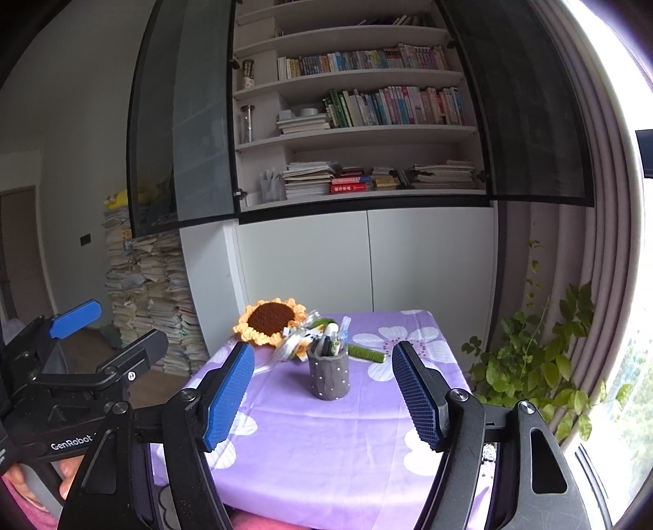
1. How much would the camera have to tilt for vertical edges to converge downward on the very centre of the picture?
77°
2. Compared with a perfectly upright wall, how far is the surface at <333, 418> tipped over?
90°
